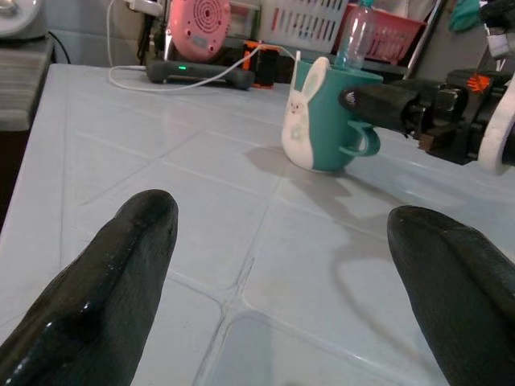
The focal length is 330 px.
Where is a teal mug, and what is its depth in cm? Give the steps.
Location: (324, 136)
Endpoints: (329, 171), (333, 66)
Size in the image = sqrt((333 - 329)^2 + (171 - 66)^2) = 105 px
Actual size ≈ 9.5 cm
Distance from the camera = focal length * actual size / size in the image = 330 * 9.5 / 105 = 29.9 cm
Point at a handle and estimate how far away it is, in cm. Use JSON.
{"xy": [365, 129], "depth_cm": 27.8}
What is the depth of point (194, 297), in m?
0.159
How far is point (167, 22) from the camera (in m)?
0.644
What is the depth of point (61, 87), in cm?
46.7
